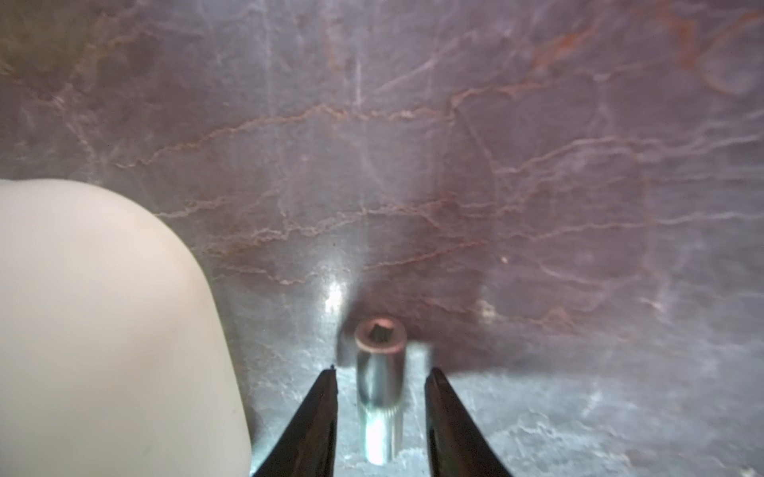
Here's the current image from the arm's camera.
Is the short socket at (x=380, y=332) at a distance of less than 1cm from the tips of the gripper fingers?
no
